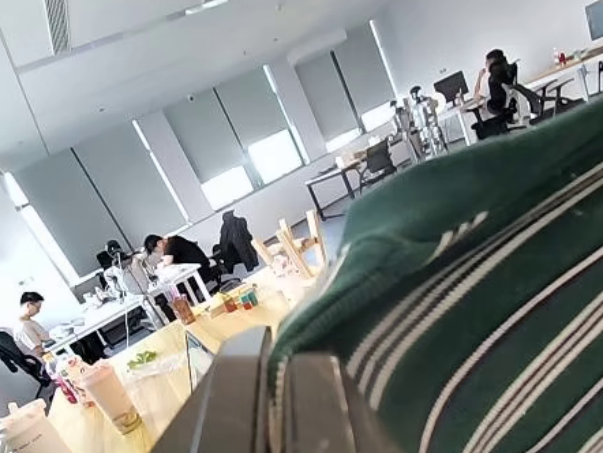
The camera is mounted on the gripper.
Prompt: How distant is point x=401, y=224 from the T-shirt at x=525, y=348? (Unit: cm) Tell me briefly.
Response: The distance is about 4.2 centimeters.

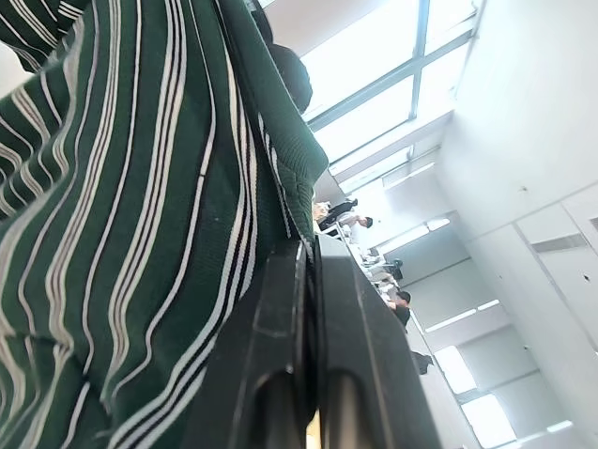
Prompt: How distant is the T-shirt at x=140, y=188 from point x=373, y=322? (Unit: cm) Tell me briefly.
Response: The distance is about 10.8 centimeters.

